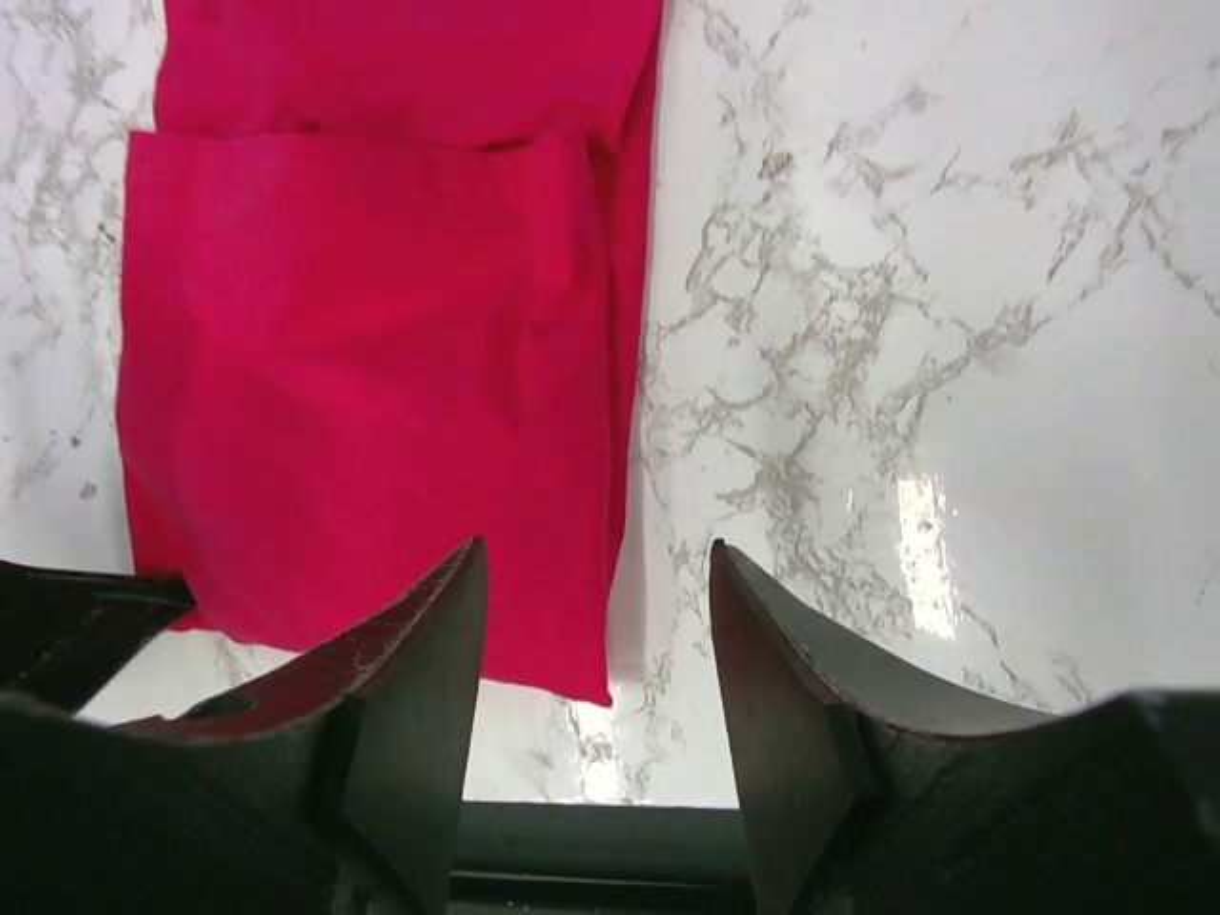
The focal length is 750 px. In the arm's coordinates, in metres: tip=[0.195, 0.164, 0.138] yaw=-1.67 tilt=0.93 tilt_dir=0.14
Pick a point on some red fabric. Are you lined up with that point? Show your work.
Red fabric: pixel (384, 313)
Where the gripper would land, going straight down: (705, 526)
Error right in the image ≈ -0.119 m
Error up in the image ≈ 0.081 m
Image right, in the arm's axes = (cos(yaw), sin(yaw)) = (cos(-1.67), sin(-1.67)) = (-0.099, -0.995)
Image up, in the arm's axes = (-sin(yaw), cos(yaw)) = (0.995, -0.099)
Move = error right × image right + error up × image up = -0.119 × (-0.099, -0.995) + 0.081 × (0.995, -0.099) = (0.092, 0.110) m
New position = tip + move = (0.195, 0.164) + (0.092, 0.110) = (0.287, 0.274) m
Length of the move = √(0.092² + 0.110²) = 0.143 m
Lined up (within 0.02 m)? 0.143 ≥ 0.02, so no
